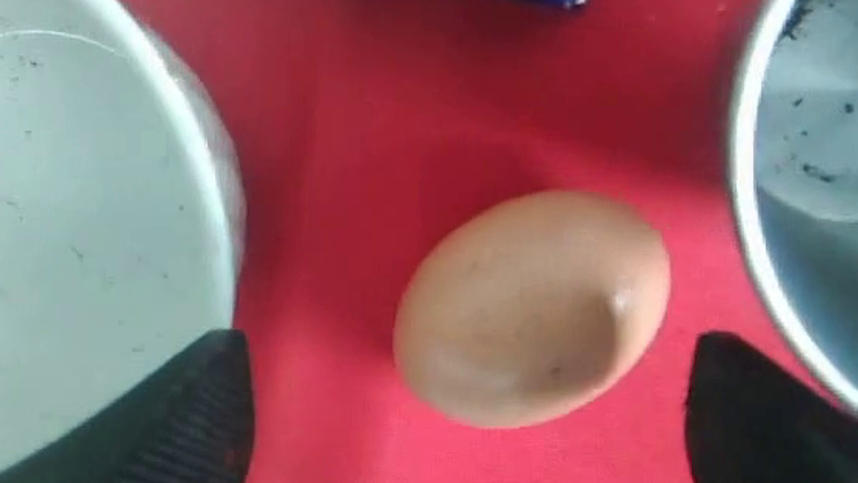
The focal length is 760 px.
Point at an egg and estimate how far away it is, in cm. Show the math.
Position in the image: (532, 305)
Edges: (409, 387), (658, 231)
Apparent size = √((658 − 409)² + (387 − 231)²) = 294 px
Actual size ≈ 5.8 cm
Depth = focal length × actual size ÷ apparent size = 760 × 5.8 ÷ 294 = 15.0 cm
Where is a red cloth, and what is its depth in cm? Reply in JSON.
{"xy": [440, 66], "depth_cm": 16.5}
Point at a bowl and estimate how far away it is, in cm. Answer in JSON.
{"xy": [71, 220], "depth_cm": 18.3}
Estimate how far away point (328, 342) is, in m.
0.181
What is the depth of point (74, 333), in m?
0.187
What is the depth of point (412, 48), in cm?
16.6
